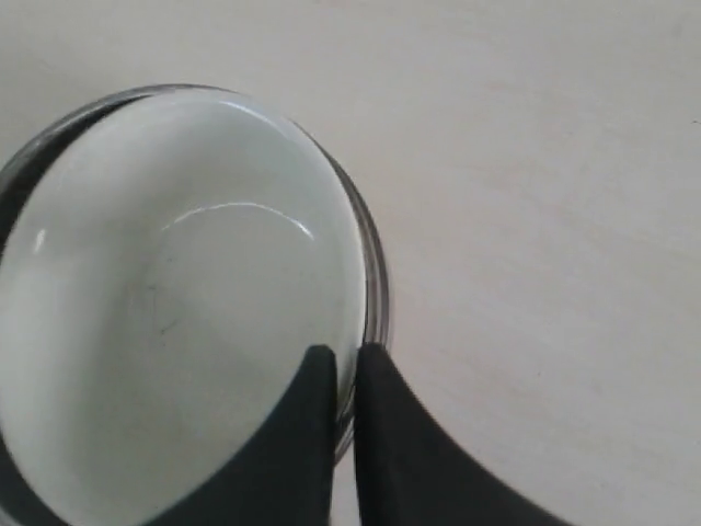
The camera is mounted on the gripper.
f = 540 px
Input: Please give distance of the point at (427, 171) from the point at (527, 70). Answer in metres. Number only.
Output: 0.062
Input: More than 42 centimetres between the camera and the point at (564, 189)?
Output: No
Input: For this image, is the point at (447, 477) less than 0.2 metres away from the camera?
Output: Yes
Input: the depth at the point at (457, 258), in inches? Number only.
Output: 8.7
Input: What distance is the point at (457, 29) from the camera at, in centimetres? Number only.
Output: 24.7
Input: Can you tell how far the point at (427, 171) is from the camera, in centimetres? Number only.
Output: 23.3
